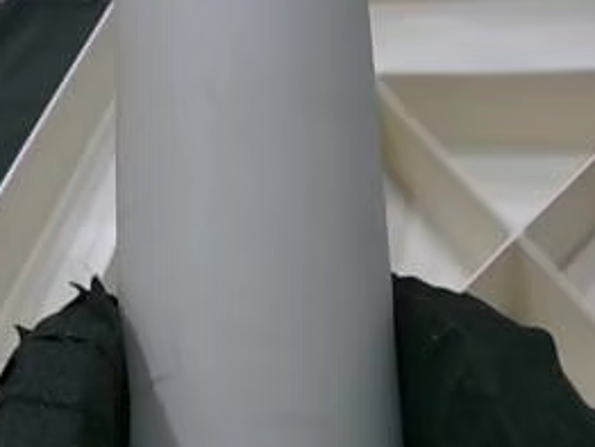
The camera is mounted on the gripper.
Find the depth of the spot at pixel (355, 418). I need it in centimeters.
~8.5cm
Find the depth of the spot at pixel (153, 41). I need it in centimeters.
~9.7cm
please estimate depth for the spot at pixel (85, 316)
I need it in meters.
~0.088m
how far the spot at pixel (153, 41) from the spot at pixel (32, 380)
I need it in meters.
~0.039m
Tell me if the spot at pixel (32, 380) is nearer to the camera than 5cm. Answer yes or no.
no
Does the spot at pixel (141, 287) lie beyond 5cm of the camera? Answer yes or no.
yes
